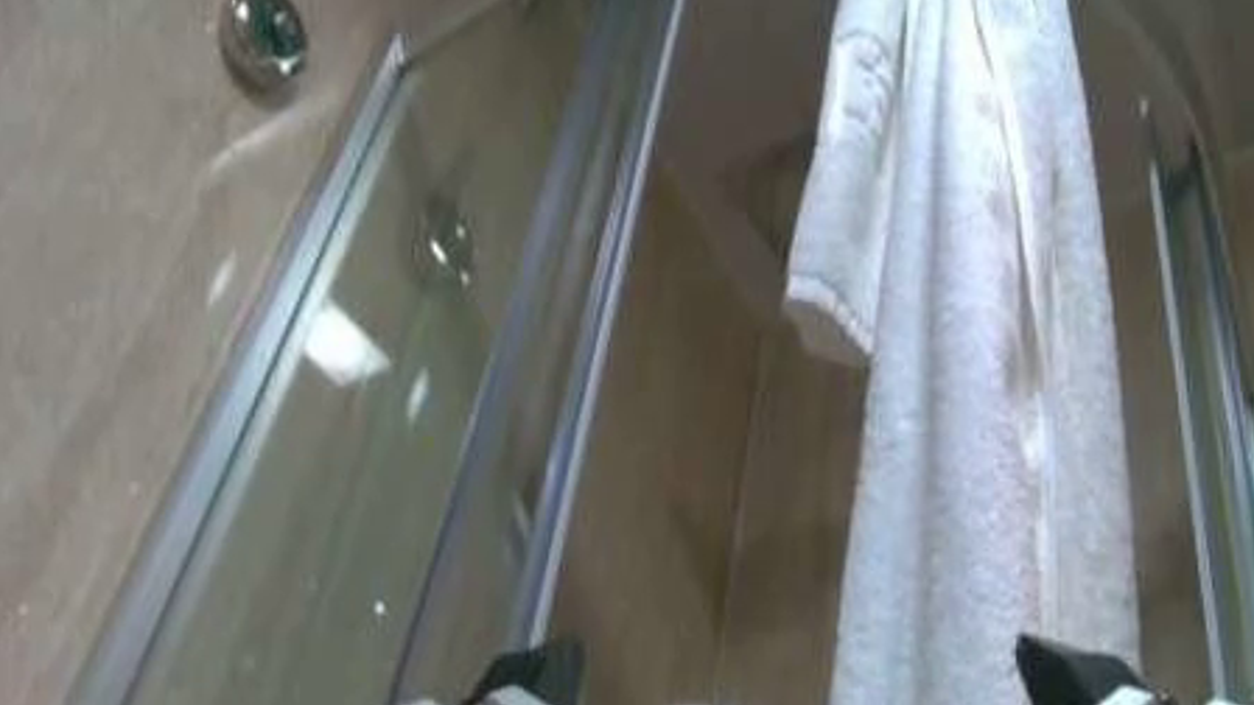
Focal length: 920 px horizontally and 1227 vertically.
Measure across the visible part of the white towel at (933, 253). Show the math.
Actual size ≈ 22.0 cm
Opposite edges: (789, 266), (1101, 238)
Size in pixels = sqrt((1101 - 789)^2 + (266 - 238)^2) = 313 px
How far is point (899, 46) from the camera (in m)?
0.78
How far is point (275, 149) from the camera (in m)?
0.98
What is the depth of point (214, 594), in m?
0.81
